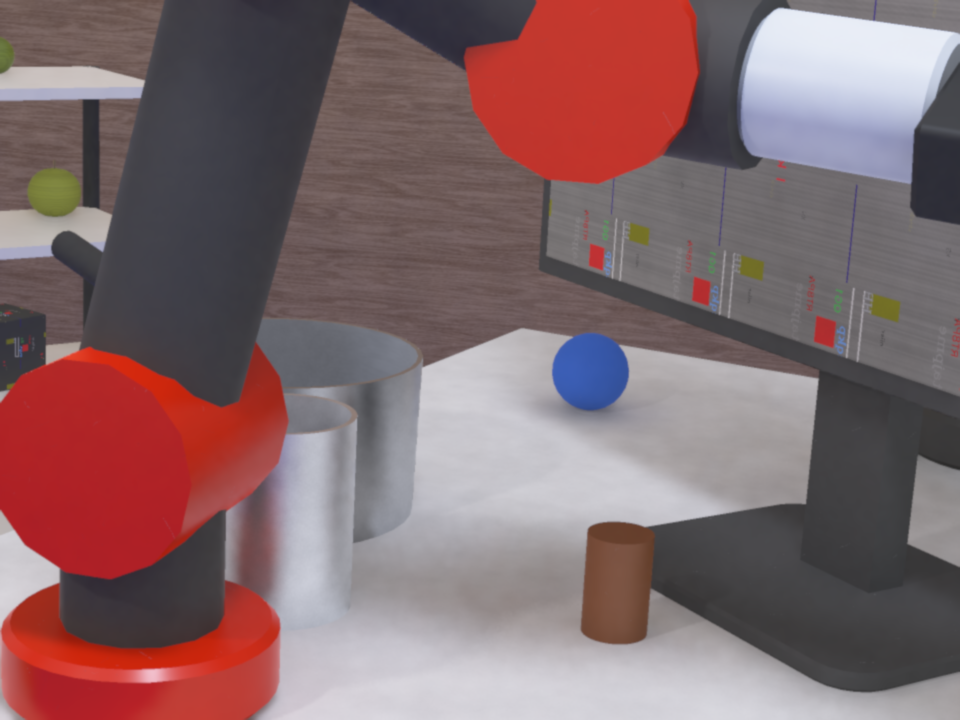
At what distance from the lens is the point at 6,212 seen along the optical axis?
217.0 cm

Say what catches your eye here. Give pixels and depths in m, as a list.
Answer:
- cylinder [617,582]: 0.897 m

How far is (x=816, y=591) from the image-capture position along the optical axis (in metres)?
0.96

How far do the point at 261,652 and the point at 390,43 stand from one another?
2625 mm

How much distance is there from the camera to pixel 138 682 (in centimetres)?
76.2

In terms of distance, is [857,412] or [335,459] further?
[857,412]

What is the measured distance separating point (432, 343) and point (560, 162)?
2718 mm

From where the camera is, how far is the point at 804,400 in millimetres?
1384

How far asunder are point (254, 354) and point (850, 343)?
0.32 m

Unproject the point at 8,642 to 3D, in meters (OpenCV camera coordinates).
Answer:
(-0.207, 0.124, 0.791)

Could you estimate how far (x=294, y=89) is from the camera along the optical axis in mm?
724

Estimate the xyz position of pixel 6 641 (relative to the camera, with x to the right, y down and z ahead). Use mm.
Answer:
(-209, 124, 793)

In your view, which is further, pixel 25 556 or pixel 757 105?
pixel 25 556

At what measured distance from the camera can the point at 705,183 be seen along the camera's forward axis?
103.7 centimetres

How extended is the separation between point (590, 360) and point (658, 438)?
0.08 m

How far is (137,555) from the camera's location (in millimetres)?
753

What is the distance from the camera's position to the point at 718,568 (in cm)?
99.0

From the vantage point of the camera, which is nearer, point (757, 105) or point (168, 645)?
point (757, 105)
